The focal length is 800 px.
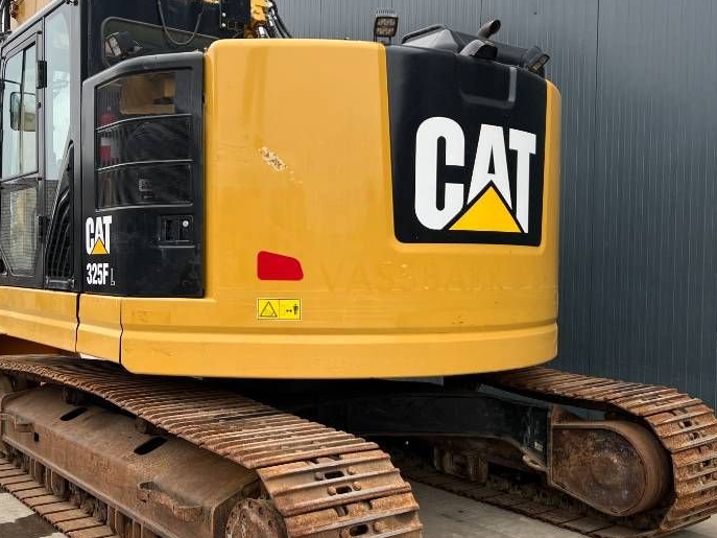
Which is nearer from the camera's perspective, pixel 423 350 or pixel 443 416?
pixel 423 350

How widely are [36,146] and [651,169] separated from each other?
14.0 ft

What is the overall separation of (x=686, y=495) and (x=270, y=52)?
3.06 m

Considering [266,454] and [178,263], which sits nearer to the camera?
[266,454]

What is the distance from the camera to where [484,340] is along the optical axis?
154 inches

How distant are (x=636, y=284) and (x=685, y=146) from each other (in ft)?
3.38

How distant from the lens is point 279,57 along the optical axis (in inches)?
141

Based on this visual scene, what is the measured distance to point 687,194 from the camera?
5774mm

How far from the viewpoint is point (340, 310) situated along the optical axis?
11.7 ft

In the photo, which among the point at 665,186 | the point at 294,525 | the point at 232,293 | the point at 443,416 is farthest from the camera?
the point at 665,186

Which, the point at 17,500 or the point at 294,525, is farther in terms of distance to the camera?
the point at 17,500

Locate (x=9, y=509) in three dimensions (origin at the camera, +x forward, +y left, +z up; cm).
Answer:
(481, 217, -150)

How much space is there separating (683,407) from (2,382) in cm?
486

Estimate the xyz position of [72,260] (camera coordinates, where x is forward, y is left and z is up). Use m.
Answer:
(4.24, 1.55, 0.05)

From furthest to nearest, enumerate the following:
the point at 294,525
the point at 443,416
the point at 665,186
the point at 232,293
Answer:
the point at 665,186
the point at 443,416
the point at 232,293
the point at 294,525

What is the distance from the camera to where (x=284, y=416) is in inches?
145

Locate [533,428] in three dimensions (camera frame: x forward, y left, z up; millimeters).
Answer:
(4870, -1044, -957)

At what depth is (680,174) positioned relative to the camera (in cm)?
581

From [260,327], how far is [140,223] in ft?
2.55

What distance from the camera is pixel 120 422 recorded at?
180 inches

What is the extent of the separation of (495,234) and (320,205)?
3.01ft

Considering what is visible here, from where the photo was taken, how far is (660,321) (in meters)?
5.93

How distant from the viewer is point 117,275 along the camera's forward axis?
149 inches
